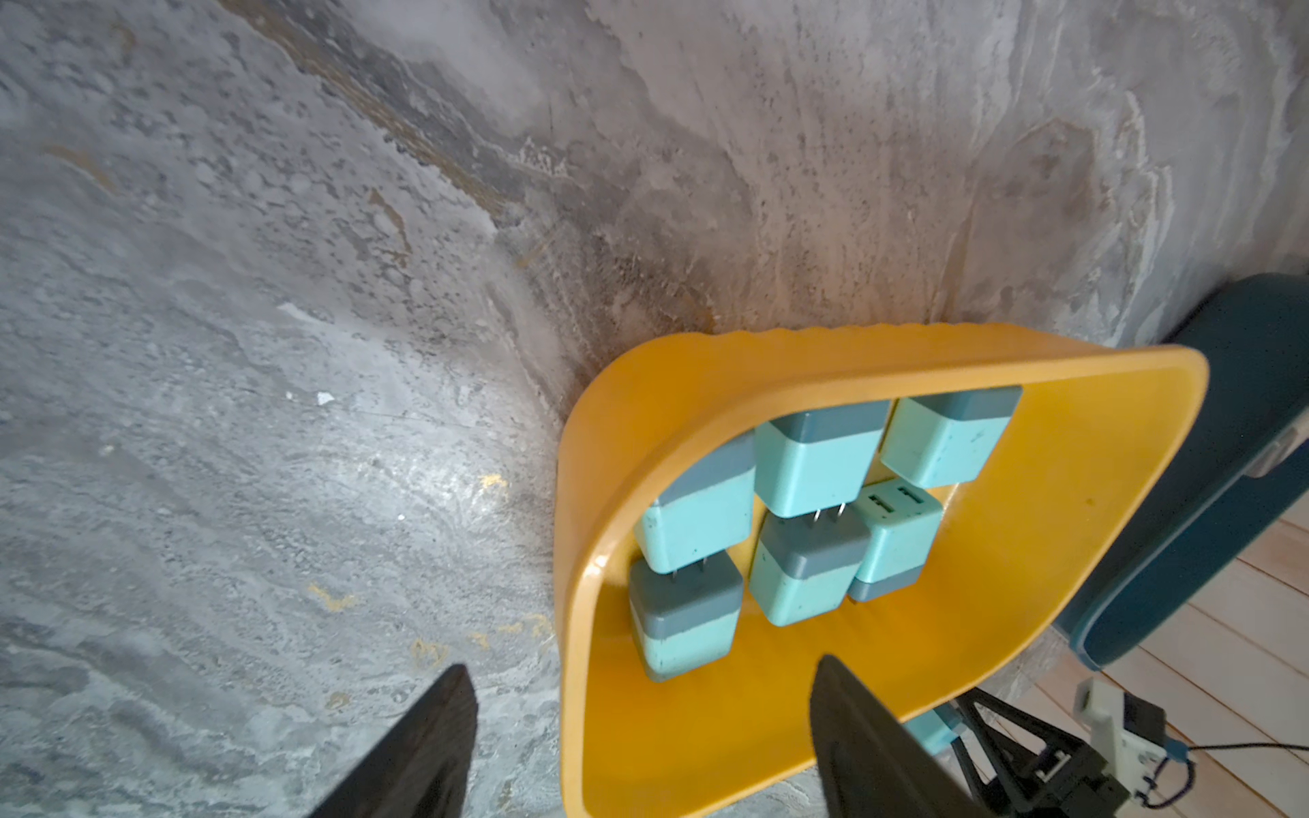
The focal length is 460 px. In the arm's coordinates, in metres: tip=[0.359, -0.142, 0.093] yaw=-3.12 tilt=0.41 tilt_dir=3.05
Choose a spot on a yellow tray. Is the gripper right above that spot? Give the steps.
Yellow tray: at (675, 748)
Going straight down, the gripper lands at: (554, 469)
Error right in the image ~ 0.024 m
Error up in the image ~ -0.094 m
Image right, in the arm's axes = (cos(yaw), sin(yaw)) = (cos(-3.12), sin(-3.12)) = (-1.000, -0.022)
Image up, in the arm's axes = (-sin(yaw), cos(yaw)) = (0.022, -1.000)
Move = error right * image right + error up * image up = 0.024 * (-1.000, -0.022) + (-0.094) * (0.022, -1.000) = (-0.026, 0.093) m
Target = tip + move = (0.359, -0.142) + (-0.026, 0.093) = (0.333, -0.049) m
Distance to move = sqrt((-0.026)**2 + 0.093**2) = 0.097 m
Lined up (within 0.02 m)? 0.097 >= 0.02, so no
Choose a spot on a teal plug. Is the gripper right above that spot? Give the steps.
Teal plug: at (902, 512)
Going straight down, the gripper lands at: (554, 469)
Error right in the image ~ 0.142 m
Error up in the image ~ -0.043 m
Image right, in the arm's axes = (cos(yaw), sin(yaw)) = (cos(-3.12), sin(-3.12)) = (-1.000, -0.022)
Image up, in the arm's axes = (-sin(yaw), cos(yaw)) = (0.022, -1.000)
Move = error right * image right + error up * image up = 0.142 * (-1.000, -0.022) + (-0.043) * (0.022, -1.000) = (-0.143, 0.040) m
Target = tip + move = (0.359, -0.142) + (-0.143, 0.040) = (0.216, -0.102) m
Distance to move = sqrt((-0.143)**2 + 0.040**2) = 0.148 m
Lined up (within 0.02 m)? 0.148 >= 0.02, so no
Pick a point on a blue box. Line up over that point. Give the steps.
Blue box: at (943, 435)
Going straight down, the gripper lands at: (554, 469)
Error right in the image ~ 0.144 m
Error up in the image ~ -0.003 m
Image right, in the arm's axes = (cos(yaw), sin(yaw)) = (cos(-3.12), sin(-3.12)) = (-1.000, -0.022)
Image up, in the arm's axes = (-sin(yaw), cos(yaw)) = (0.022, -1.000)
Move = error right * image right + error up * image up = 0.144 * (-1.000, -0.022) + (-0.003) * (0.022, -1.000) = (-0.144, 0.000) m
Target = tip + move = (0.359, -0.142) + (-0.144, 0.000) = (0.215, -0.142) m
Distance to move = sqrt((-0.144)**2 + 0.000**2) = 0.144 m
Lined up already (within 0.02 m)? 0.144 >= 0.02, so no
